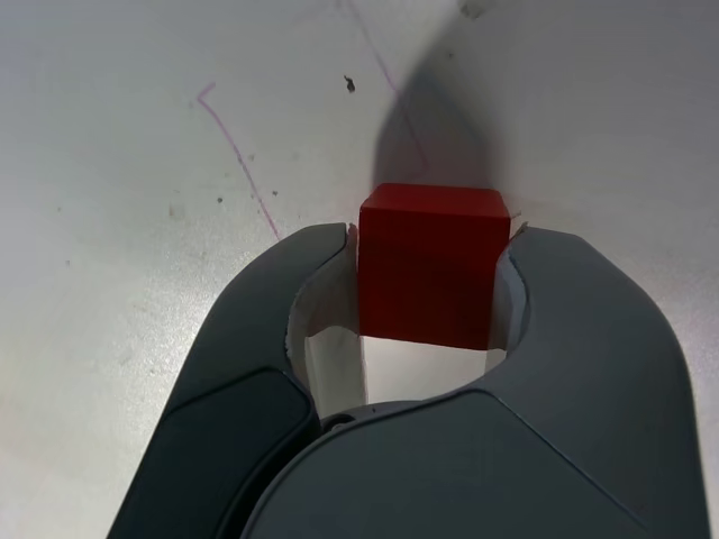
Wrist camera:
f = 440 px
can see the red cube:
Yes
